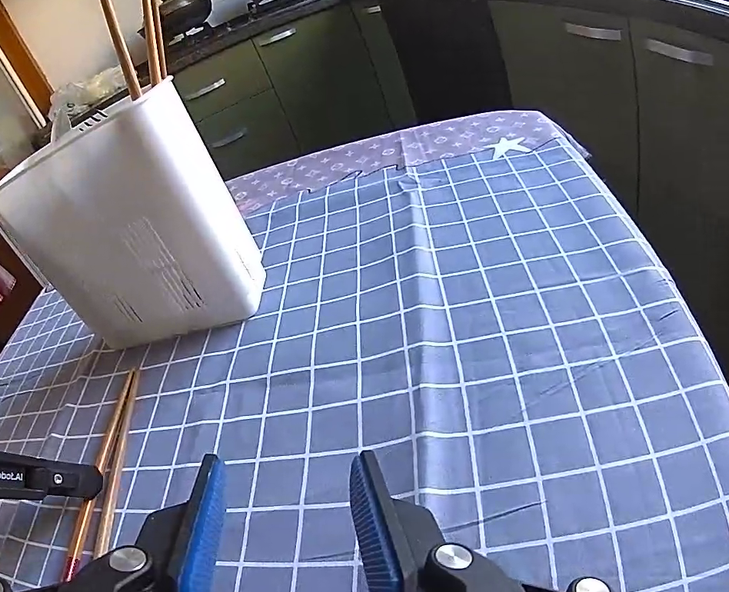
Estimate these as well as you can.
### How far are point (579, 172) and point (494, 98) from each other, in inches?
35.7

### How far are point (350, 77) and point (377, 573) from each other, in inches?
75.7

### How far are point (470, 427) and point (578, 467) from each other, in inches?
2.1

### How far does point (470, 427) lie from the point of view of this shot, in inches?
8.0

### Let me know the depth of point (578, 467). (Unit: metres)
0.173

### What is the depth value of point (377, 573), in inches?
3.1

